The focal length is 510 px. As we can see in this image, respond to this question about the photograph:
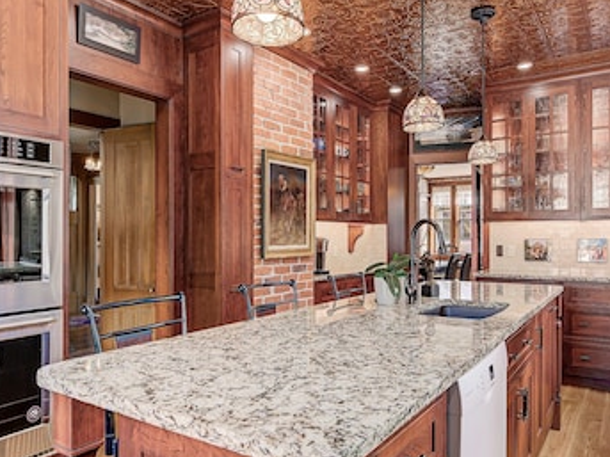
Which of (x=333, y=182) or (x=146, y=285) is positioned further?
(x=333, y=182)

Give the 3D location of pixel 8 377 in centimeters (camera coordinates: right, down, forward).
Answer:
(-119, 61, 207)

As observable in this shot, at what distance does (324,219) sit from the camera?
16.5 ft

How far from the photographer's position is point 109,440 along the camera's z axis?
5.21 feet

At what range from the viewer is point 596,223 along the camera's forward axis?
14.7 feet

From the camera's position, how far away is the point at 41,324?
7.15 ft

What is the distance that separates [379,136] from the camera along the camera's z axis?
591cm

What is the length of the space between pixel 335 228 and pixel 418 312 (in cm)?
332

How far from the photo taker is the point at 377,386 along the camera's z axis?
106 cm

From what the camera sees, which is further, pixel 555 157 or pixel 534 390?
pixel 555 157

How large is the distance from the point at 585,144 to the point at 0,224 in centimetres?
446

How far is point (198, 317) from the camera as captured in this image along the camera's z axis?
365 centimetres

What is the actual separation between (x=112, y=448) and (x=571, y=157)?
174 inches

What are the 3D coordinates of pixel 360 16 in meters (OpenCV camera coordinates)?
(0.40, -1.46, 3.67)

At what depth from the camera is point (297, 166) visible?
431 centimetres

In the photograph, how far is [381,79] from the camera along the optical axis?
200 inches

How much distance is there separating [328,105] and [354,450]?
460cm

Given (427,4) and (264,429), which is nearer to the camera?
(264,429)

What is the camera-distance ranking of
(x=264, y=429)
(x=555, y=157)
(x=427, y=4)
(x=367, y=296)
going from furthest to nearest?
1. (x=555, y=157)
2. (x=427, y=4)
3. (x=367, y=296)
4. (x=264, y=429)

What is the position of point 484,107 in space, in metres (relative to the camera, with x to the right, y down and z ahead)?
(1.75, -1.15, 4.93)

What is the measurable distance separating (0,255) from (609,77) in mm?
4724

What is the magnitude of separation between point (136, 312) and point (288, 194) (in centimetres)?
154

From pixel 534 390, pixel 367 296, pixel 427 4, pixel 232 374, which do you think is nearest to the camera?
pixel 232 374
